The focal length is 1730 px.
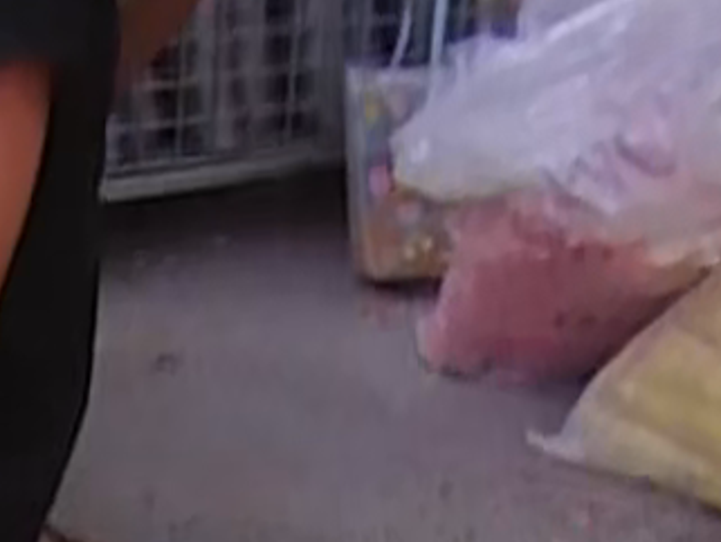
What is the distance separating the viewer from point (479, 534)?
4.889 ft

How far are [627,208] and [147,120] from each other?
0.552 m

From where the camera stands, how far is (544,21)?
1.519 metres

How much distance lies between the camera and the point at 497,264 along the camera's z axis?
1.518 metres

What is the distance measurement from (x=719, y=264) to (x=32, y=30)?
0.849m

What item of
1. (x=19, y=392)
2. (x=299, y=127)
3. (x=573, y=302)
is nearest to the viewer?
(x=19, y=392)

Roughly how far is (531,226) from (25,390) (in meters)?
0.764

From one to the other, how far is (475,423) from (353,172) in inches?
11.26

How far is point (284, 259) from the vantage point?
185.6 cm

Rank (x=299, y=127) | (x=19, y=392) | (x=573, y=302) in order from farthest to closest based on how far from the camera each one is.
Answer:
(x=299, y=127) > (x=573, y=302) > (x=19, y=392)

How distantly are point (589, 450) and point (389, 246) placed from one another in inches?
15.02

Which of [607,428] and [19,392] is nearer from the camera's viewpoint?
[19,392]

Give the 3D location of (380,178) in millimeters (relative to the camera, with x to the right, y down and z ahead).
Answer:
(20, -94, 1789)

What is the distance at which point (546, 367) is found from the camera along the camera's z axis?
65.69 inches

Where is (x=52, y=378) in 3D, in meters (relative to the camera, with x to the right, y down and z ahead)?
(-0.146, 0.051, 0.815)

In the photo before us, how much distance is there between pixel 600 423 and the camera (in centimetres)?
159.8

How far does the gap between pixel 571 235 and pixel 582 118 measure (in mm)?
100

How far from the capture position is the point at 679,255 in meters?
1.581

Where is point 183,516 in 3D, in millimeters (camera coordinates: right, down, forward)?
(-150, 207, 1451)

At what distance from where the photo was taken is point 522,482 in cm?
160.6

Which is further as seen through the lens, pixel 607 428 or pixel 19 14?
pixel 607 428

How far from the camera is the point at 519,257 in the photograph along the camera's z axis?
150.4cm

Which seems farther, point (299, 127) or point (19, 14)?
point (299, 127)
